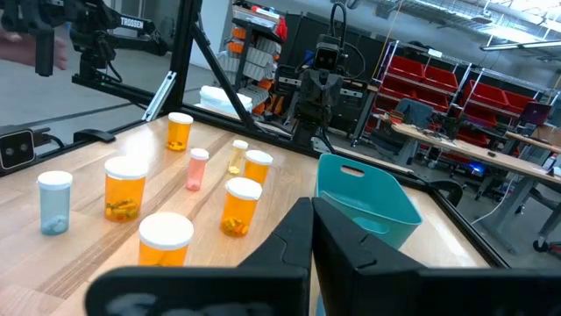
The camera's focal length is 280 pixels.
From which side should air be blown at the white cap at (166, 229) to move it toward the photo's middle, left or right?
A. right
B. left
B.
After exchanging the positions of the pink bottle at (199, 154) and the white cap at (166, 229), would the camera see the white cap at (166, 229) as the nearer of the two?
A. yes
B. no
B.
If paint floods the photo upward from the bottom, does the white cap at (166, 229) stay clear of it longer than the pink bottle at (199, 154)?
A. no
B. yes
A.
